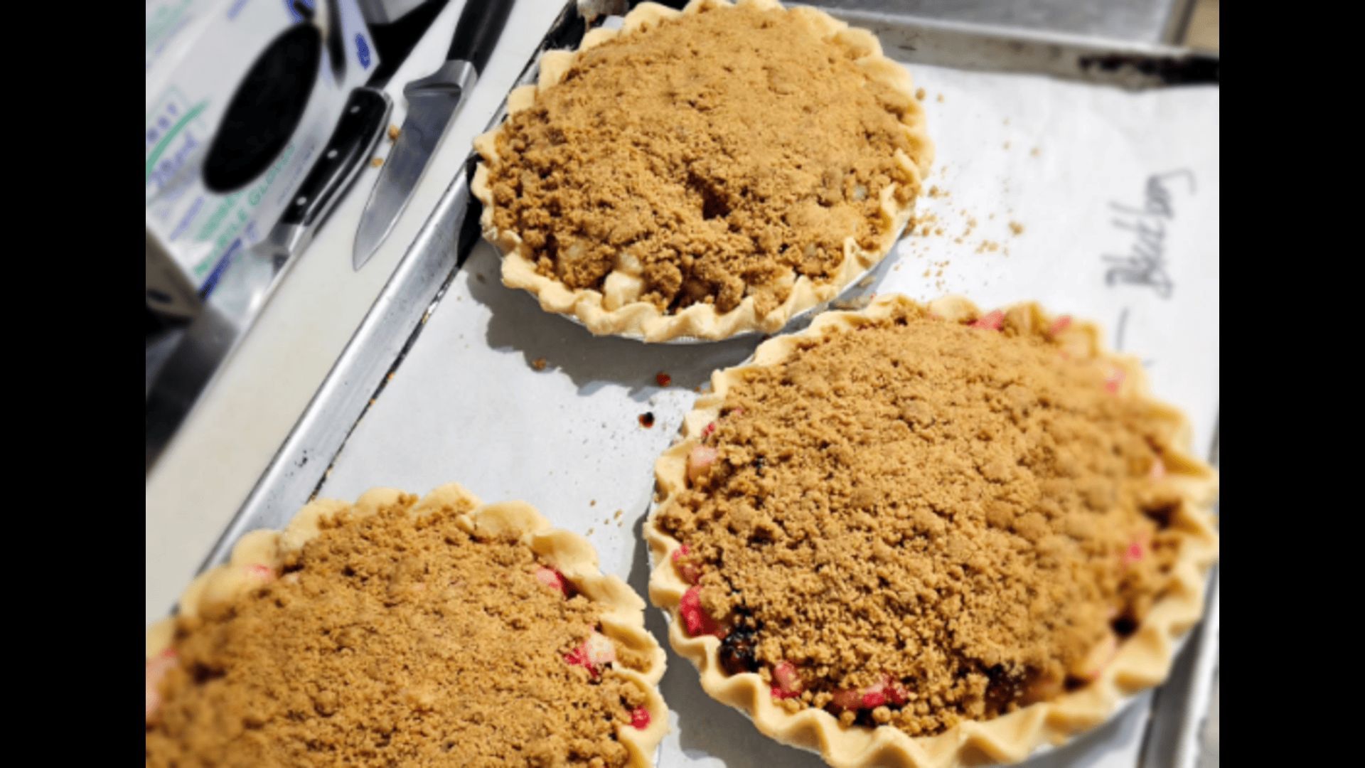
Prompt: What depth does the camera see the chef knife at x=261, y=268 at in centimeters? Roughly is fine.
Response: approx. 74 cm

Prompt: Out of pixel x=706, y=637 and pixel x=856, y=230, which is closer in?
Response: pixel x=706, y=637

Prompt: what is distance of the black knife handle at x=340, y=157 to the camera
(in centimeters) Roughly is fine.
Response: approx. 87 cm

